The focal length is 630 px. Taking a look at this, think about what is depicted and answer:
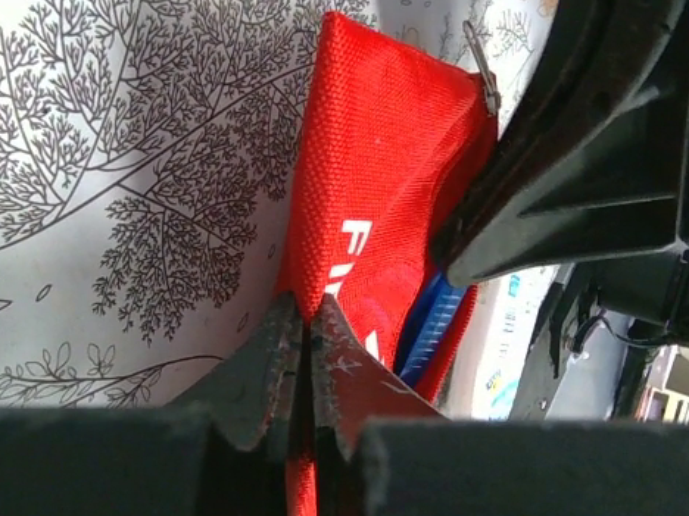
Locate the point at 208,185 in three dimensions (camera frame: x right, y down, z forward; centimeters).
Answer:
(-3.3, -1.8, 15.1)

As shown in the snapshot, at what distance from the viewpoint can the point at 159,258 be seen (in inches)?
5.67

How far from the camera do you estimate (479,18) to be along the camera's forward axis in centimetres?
25.8

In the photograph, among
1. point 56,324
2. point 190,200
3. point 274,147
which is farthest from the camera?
point 274,147

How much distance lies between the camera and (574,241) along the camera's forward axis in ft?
0.747

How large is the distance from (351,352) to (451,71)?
0.097 metres

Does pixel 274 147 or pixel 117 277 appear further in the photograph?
pixel 274 147

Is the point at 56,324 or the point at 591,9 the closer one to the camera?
the point at 56,324

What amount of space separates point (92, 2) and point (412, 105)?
0.075 meters

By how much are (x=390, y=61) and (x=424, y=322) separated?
0.116m

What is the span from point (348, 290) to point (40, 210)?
7.8 centimetres

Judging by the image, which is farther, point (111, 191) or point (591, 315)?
point (591, 315)

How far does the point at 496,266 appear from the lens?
229 millimetres

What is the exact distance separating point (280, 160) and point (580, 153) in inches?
3.85

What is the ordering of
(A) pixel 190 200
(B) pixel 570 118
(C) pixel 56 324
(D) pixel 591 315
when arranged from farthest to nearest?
(D) pixel 591 315, (B) pixel 570 118, (A) pixel 190 200, (C) pixel 56 324

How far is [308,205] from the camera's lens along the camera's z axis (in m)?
0.126

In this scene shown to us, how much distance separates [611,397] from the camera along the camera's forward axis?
0.968 m

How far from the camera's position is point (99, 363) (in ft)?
0.450

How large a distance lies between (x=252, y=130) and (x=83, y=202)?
0.167 feet

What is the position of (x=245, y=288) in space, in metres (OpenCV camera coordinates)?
(-0.028, 0.008, 0.174)

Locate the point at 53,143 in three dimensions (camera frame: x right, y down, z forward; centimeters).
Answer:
(-5.4, -2.1, 11.4)

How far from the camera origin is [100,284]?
132 mm

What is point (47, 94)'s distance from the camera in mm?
111
